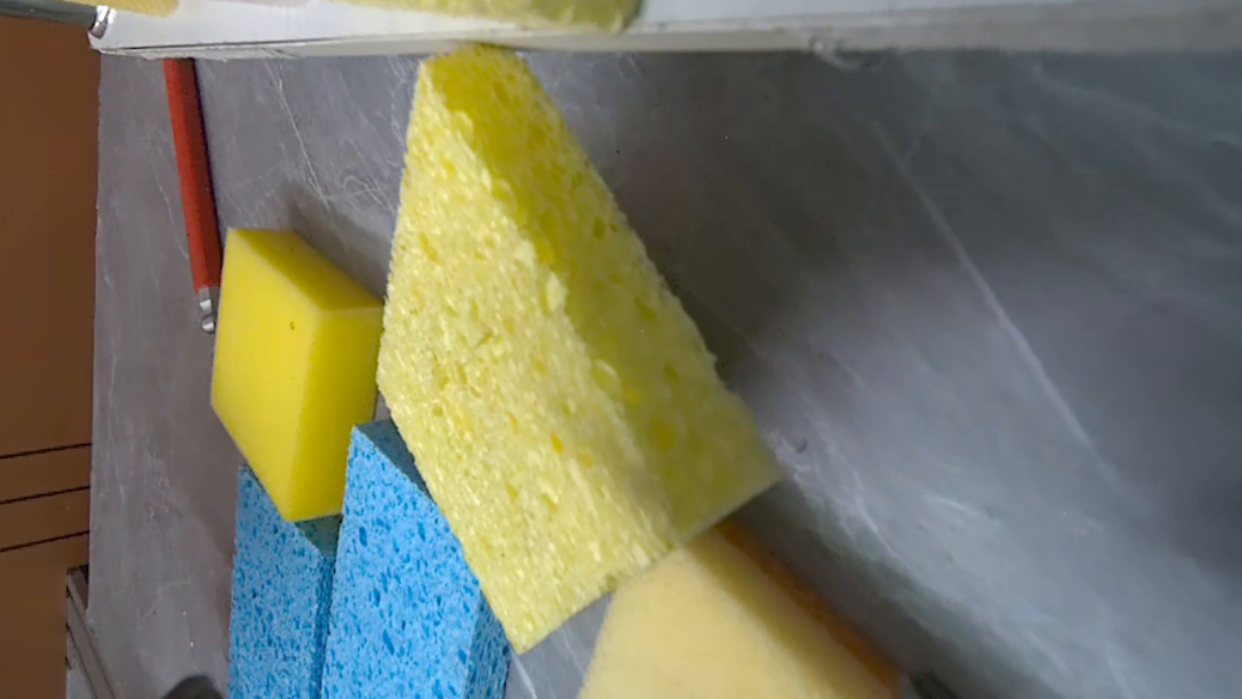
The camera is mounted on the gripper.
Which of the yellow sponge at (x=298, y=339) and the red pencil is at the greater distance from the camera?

The red pencil

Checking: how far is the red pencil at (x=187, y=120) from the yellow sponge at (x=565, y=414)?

About 34.3 centimeters

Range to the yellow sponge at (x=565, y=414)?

About 11.9 centimeters

